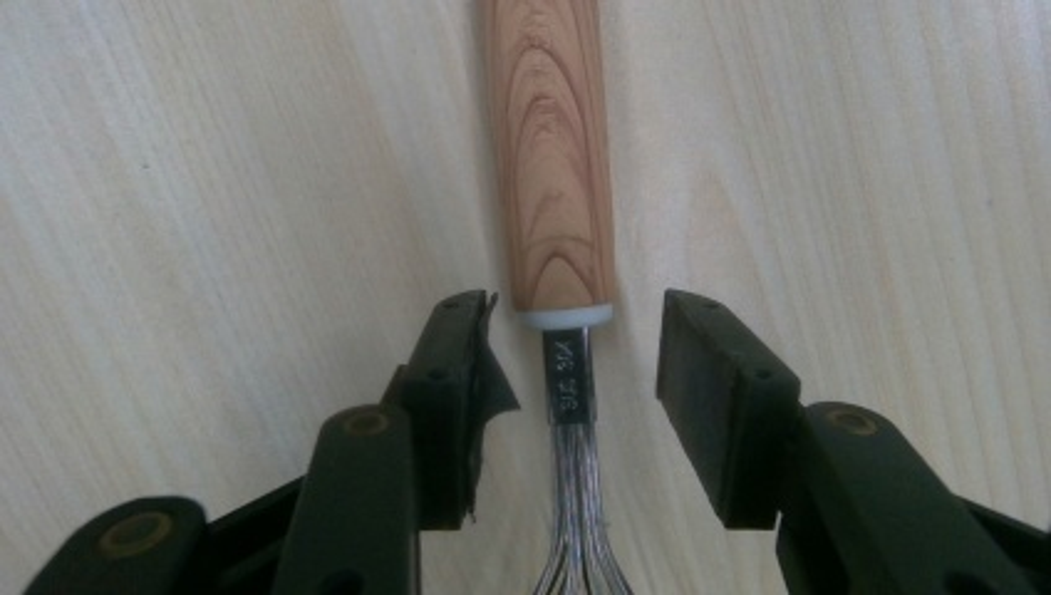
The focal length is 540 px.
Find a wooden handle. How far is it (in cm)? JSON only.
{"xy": [541, 30], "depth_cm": 10.8}
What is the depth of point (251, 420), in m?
0.130
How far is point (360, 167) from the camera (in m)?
0.121
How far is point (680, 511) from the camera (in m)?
0.145
